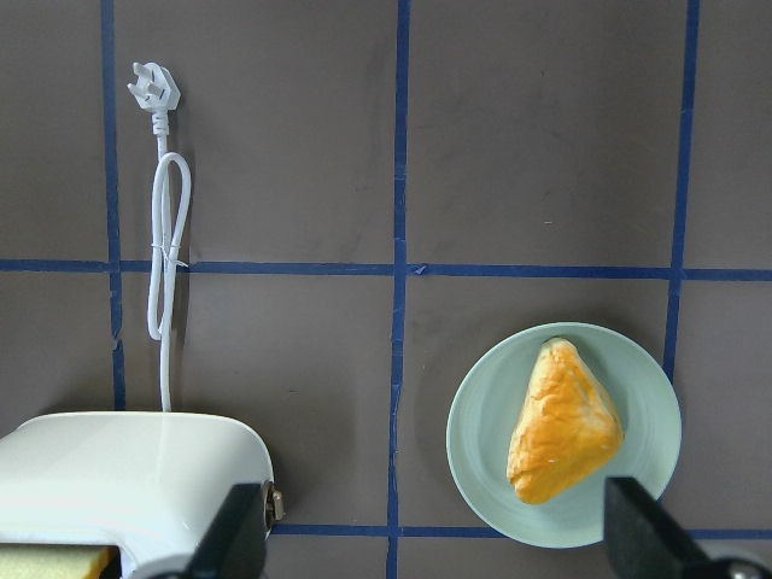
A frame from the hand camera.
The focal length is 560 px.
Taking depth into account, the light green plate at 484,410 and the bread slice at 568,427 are 7.3 cm apart.
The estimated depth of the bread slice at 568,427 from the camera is 44.6 cm.
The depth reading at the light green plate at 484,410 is 48.5 cm.
